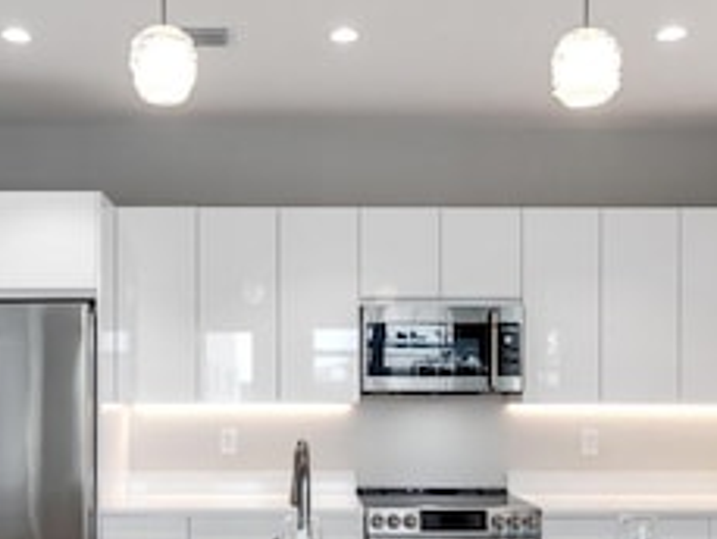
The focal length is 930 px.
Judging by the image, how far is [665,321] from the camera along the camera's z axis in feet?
14.5

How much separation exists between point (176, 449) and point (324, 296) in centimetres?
107

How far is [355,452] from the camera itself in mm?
4550

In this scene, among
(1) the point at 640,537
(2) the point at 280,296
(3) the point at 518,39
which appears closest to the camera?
(1) the point at 640,537

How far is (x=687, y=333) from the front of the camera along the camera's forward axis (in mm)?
4424

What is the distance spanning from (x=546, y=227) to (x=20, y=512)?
8.72 ft

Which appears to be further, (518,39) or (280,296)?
(280,296)

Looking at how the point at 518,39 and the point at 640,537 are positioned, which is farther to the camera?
the point at 518,39

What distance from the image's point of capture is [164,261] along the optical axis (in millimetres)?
4263

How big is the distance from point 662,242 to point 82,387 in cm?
271

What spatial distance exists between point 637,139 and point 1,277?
3133mm

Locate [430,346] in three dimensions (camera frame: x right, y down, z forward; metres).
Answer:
(0.32, 0.37, 4.25)

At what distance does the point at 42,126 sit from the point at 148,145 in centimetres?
53

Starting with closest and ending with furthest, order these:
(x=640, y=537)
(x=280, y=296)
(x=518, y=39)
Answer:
(x=640, y=537)
(x=518, y=39)
(x=280, y=296)

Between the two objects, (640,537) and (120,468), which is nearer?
(640,537)

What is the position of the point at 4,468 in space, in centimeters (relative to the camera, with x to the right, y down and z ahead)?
(-144, 81, 359)

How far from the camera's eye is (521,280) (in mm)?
4387

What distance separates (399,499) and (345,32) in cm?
203

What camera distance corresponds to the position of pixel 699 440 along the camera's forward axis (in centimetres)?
464

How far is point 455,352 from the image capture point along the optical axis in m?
4.26

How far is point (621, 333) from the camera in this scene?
14.5ft

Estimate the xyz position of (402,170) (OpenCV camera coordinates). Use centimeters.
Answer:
(21, -47, 475)

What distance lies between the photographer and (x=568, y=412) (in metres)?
4.65
